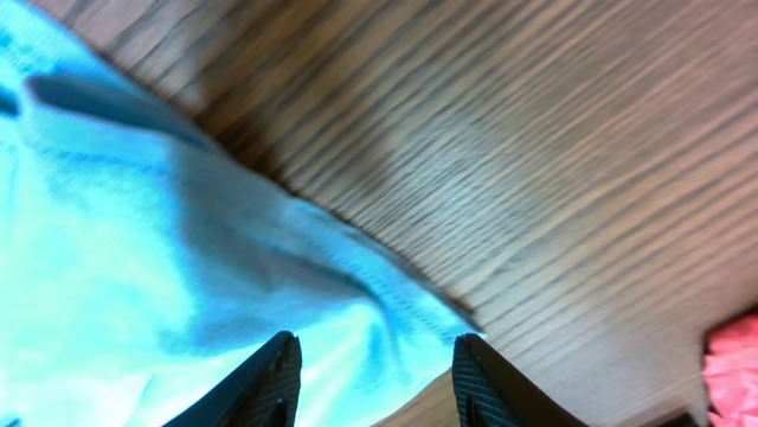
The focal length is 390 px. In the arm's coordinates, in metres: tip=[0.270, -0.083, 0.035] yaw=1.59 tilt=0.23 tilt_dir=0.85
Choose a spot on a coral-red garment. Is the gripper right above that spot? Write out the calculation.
Coral-red garment: pixel (730, 373)
Where the gripper would land: (354, 249)
Error right in the image ≈ 0.204 m
Error up in the image ≈ -0.107 m
Image right, in the arm's axes = (cos(yaw), sin(yaw)) = (cos(1.59), sin(1.59)) = (-0.019, 1.000)
Image up, in the arm's axes = (-sin(yaw), cos(yaw)) = (-1.000, -0.019)
Move = error right * image right + error up * image up = 0.204 * (-0.019, 1.000) + (-0.107) * (-1.000, -0.019) = (0.103, 0.206) m
Goal = tip + move = (0.270, -0.083) + (0.103, 0.206) = (0.373, 0.123) m
Distance to move = sqrt(0.103^2 + 0.206^2) = 0.230 m
Lined up (within 0.02 m)? 0.230 >= 0.02, so no
